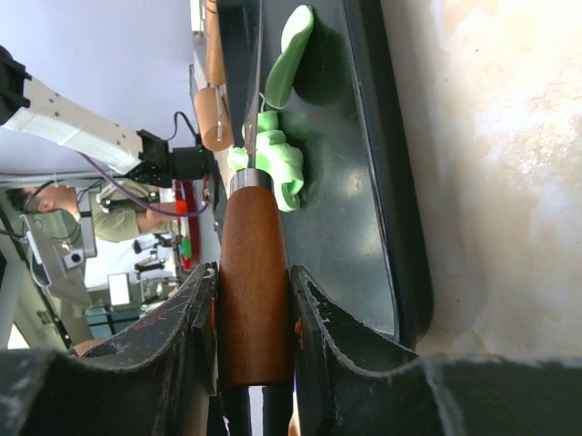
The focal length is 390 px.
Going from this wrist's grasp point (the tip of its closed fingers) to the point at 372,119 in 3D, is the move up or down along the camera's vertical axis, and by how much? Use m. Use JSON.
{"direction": "up", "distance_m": 0.057}

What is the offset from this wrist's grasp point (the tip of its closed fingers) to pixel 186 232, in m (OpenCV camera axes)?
(-0.272, 0.020, 0.910)

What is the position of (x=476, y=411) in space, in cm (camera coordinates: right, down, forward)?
(1.5, 1.6, 3.2)

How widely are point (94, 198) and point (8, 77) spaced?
62.2 centimetres

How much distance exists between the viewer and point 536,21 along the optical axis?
4.08 inches

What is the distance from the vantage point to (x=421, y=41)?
146mm

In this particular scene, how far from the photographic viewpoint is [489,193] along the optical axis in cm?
12.4

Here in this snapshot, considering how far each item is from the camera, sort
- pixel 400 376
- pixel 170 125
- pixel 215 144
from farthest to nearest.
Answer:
1. pixel 170 125
2. pixel 215 144
3. pixel 400 376

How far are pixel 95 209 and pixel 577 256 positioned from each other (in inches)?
45.09

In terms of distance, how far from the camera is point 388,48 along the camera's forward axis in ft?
0.53

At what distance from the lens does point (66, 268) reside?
0.99 metres

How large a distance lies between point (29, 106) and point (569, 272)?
1.943 ft

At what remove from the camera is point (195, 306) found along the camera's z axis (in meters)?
0.10

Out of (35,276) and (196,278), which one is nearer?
(196,278)

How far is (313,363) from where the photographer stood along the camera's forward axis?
70 mm

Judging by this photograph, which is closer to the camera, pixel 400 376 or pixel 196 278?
pixel 400 376

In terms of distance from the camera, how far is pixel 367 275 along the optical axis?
0.20m

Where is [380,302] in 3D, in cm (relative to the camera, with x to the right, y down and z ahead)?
(4.3, 4.1, 19.3)

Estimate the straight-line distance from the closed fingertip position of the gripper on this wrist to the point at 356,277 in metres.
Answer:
0.08

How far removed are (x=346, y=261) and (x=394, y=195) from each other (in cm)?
8.7

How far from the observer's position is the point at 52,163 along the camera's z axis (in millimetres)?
956

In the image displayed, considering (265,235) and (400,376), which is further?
(265,235)

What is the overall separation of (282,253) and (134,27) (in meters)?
0.85

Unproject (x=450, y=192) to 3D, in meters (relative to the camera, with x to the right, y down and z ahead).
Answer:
(0.055, -0.009, 0.140)

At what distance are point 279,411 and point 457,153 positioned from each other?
0.324 feet

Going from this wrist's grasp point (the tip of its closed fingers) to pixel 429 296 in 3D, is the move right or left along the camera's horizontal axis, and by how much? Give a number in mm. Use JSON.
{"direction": "right", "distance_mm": 66}

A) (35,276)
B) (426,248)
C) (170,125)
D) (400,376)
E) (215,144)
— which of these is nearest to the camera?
(400,376)
